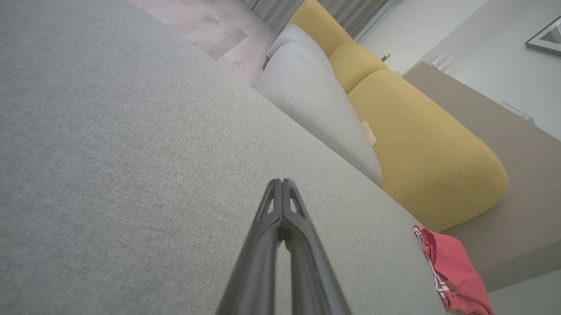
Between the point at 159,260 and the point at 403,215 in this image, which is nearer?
the point at 159,260

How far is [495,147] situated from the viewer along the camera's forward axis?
2.937ft

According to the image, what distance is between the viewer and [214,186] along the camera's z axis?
20.8 centimetres

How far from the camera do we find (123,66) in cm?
22.8

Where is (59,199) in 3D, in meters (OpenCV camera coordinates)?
(-0.141, 0.021, 0.130)

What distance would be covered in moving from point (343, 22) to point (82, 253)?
154.39 inches

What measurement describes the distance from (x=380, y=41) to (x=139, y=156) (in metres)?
2.983

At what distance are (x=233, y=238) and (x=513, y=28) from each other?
234.1 cm

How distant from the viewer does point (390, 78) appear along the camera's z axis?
1.345 m

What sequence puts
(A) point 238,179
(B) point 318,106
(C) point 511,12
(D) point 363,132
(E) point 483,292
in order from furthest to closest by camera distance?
(C) point 511,12
(D) point 363,132
(B) point 318,106
(E) point 483,292
(A) point 238,179

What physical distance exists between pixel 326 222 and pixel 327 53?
9.043 ft

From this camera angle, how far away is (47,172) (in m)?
0.133

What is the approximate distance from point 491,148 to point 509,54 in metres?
1.000

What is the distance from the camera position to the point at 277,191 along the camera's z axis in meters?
0.092

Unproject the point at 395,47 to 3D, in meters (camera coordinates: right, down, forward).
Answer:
(1.149, -1.195, 2.096)

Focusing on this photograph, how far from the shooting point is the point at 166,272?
0.480 feet

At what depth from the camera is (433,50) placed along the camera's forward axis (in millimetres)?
1616

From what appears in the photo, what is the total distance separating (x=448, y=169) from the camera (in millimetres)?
722

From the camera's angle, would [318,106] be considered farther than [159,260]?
Yes

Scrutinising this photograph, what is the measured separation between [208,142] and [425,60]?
206.6 cm

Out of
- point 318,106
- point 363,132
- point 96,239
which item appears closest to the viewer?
point 96,239

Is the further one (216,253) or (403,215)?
(403,215)

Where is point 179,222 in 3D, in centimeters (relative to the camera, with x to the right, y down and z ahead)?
(-8.1, 4.4, 16.9)
